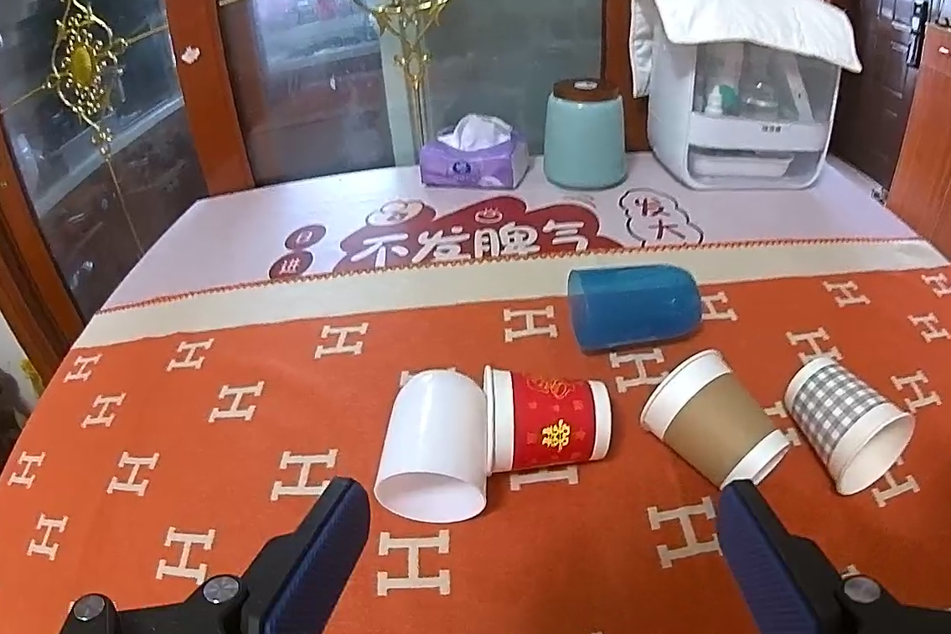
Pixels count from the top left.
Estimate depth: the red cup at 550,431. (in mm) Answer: Roughly 309 millimetres from the viewpoint.
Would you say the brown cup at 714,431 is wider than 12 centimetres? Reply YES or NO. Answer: NO
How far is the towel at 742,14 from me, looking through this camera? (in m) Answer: Close to 0.509 metres.
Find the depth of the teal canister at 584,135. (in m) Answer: The camera is 0.627 metres from the teal canister at 584,135.
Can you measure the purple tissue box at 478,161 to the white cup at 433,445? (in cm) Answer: 47.3 centimetres
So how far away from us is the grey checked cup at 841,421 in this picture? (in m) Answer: Estimated at 0.300 metres.
